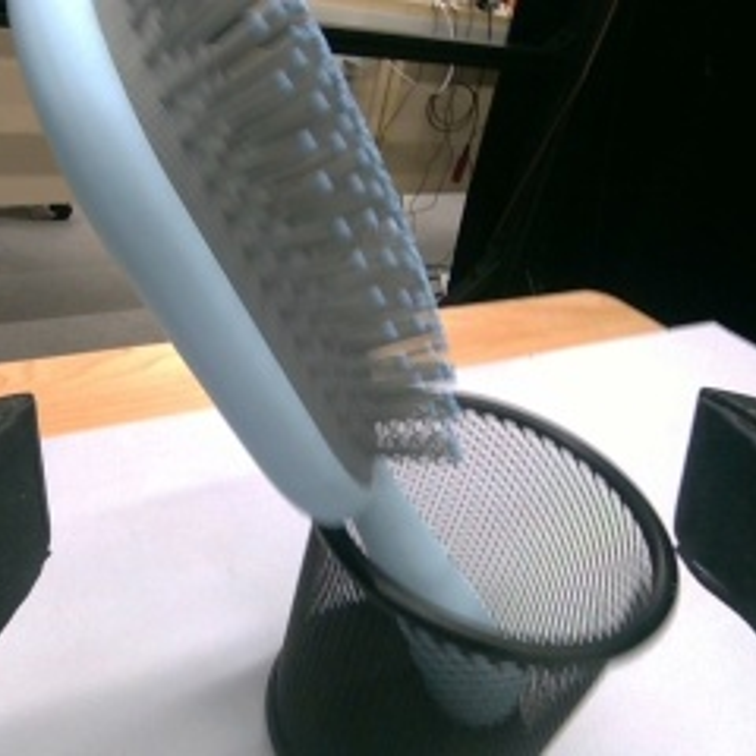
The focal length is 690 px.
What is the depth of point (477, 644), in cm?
13.0
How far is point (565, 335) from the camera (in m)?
0.507
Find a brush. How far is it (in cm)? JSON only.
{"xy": [218, 155], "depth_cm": 9.8}
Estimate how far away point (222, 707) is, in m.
0.214
